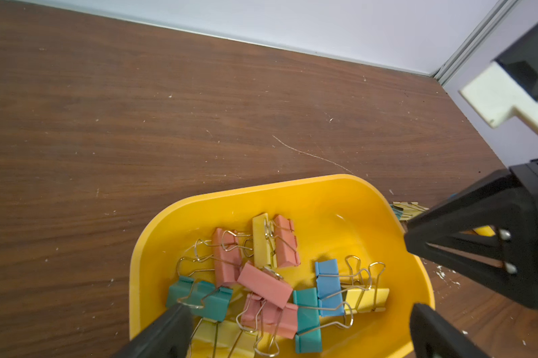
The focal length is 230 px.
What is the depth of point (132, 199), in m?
0.240
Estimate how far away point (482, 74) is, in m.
0.129
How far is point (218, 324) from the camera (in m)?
0.196
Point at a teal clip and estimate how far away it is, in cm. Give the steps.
Position in the image: (206, 298)
Edge pixels: (169, 289), (228, 306)
Size in the image = √((228 − 169)² + (306 − 289)²) = 61 px
Actual size ≈ 5.2 cm
Distance = focal length × actual size / size in the image = 230 × 5.2 / 61 = 19.6 cm
